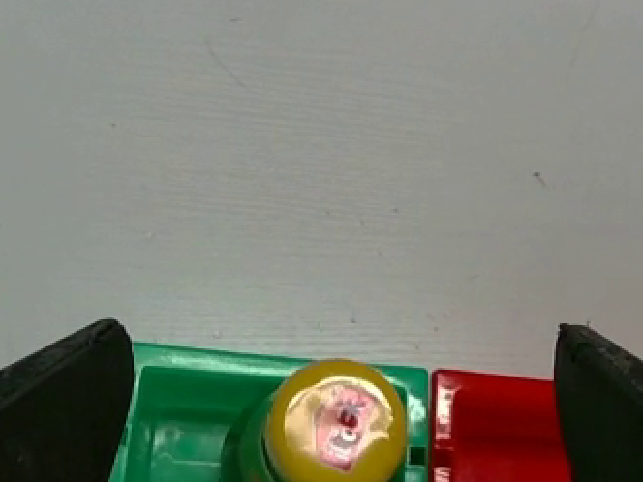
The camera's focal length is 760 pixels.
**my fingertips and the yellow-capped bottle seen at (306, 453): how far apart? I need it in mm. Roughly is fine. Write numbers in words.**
Thirty-eight millimetres

